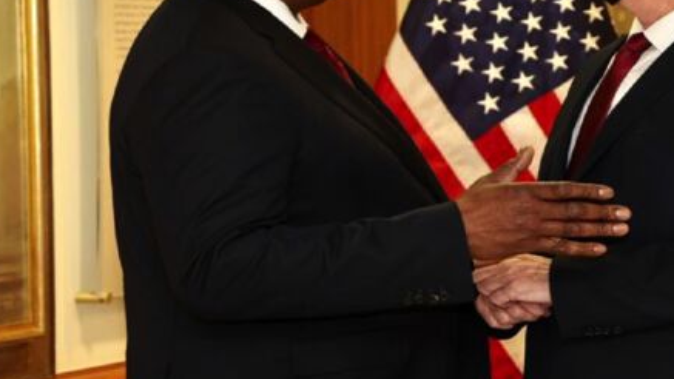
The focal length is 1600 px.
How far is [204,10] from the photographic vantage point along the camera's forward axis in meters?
2.19

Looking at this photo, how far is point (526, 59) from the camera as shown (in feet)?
12.8

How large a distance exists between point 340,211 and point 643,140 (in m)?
0.43

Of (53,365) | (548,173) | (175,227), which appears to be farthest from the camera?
(53,365)

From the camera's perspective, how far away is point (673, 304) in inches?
83.5

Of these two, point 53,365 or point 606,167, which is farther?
point 53,365

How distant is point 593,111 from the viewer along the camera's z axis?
2350 millimetres

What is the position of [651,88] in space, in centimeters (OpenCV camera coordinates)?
(43, -14, 219)

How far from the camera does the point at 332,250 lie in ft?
6.71

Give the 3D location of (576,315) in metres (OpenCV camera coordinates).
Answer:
(0.33, 0.17, 2.18)

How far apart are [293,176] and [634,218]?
0.47 meters

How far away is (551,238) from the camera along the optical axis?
209 centimetres

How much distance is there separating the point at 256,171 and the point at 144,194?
0.23 m

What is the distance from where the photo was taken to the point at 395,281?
205 centimetres

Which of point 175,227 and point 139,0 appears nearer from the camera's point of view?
point 175,227

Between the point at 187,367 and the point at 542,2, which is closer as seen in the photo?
the point at 187,367

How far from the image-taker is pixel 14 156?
11.3 ft

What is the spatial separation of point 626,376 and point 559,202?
0.29 m

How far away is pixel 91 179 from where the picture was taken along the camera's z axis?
368 centimetres

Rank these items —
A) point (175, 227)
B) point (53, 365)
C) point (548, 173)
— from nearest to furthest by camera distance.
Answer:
point (175, 227), point (548, 173), point (53, 365)

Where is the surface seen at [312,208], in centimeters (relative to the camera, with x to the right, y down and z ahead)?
(-3, 3, 213)

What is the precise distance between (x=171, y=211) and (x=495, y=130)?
1925 millimetres

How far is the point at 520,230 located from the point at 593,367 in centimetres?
28
